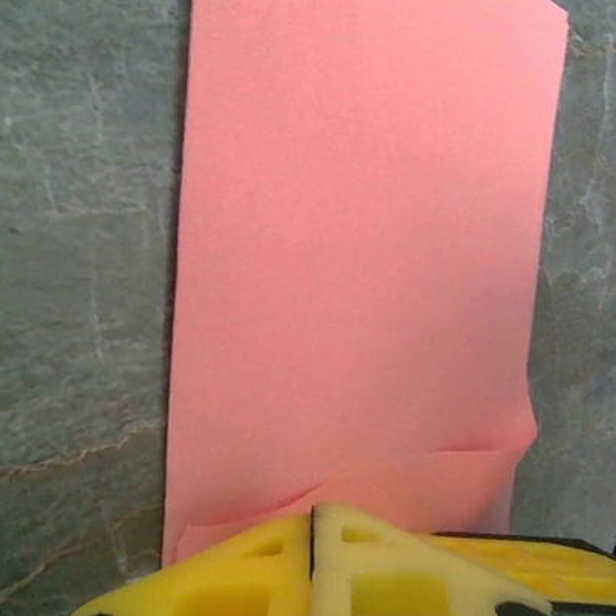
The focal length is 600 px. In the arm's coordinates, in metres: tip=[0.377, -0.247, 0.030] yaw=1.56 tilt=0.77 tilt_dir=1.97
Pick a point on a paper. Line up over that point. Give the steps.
Paper: pixel (370, 118)
Going straight down, the gripper lands at: (264, 501)
Gap right in the image ~ 0.025 m
Gap up in the image ~ 0.067 m
Image right, in the arm's axes = (cos(yaw), sin(yaw)) = (cos(1.56), sin(1.56)) = (0.011, 1.000)
Image up, in the arm's axes = (-sin(yaw), cos(yaw)) = (-1.000, 0.011)
Move = gap right * image right + gap up * image up = 0.025 * (0.011, 1.000) + 0.067 * (-1.000, 0.011) = (-0.067, 0.026) m
Target = tip + move = (0.377, -0.247) + (-0.067, 0.026) = (0.310, -0.221) m
Distance to move = sqrt((-0.067)**2 + 0.026**2) = 0.072 m
Lined up to begin with (within 0.02 m)? 0.072 >= 0.02, so no
